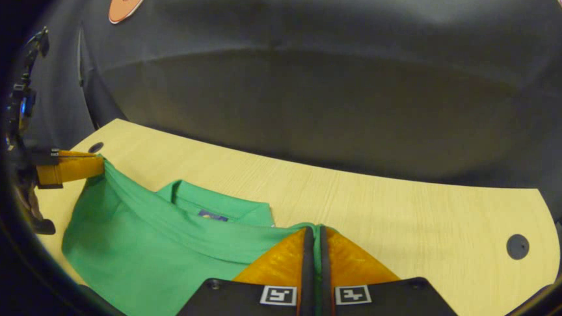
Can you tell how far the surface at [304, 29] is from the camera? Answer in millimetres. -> roughly 188 millimetres
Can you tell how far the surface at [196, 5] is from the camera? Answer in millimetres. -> roughly 210 millimetres
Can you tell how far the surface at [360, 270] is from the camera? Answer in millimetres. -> roughly 86 millimetres
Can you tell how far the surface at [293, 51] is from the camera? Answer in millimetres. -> roughly 212 millimetres
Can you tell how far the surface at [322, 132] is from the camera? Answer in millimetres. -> roughly 274 millimetres
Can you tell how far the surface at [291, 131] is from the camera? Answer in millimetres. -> roughly 296 millimetres
